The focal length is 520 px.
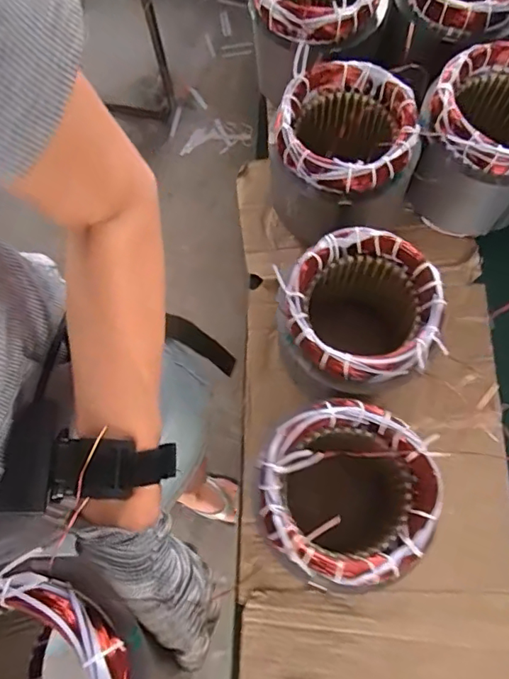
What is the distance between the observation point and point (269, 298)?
0.627m

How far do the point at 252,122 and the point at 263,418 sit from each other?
1.169m

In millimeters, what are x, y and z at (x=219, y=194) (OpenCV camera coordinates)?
(-101, -416, 1485)

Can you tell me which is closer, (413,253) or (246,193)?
(413,253)

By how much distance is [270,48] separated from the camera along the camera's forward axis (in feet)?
1.943

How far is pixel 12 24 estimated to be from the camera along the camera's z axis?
0.637 feet

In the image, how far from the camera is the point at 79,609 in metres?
0.294

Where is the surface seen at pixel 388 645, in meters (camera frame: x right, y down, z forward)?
(0.133, 0.304, 0.514)

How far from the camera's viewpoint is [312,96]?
1.794ft

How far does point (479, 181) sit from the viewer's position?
1.720 feet

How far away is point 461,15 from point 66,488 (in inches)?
23.80

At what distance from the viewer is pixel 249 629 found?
0.522 meters

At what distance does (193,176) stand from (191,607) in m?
1.352

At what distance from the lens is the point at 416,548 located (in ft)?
1.300

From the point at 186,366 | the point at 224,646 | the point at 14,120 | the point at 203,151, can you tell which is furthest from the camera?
the point at 203,151

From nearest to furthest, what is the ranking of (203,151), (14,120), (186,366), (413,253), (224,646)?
(14,120) < (413,253) < (186,366) < (224,646) < (203,151)

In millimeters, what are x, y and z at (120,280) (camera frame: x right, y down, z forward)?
(-81, -36, 315)

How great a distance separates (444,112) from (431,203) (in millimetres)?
100

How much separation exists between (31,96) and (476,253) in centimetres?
55.0

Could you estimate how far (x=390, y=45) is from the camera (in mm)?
584

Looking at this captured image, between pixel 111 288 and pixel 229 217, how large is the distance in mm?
1210

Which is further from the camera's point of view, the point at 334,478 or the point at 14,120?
the point at 334,478

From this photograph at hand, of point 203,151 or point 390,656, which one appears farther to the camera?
point 203,151
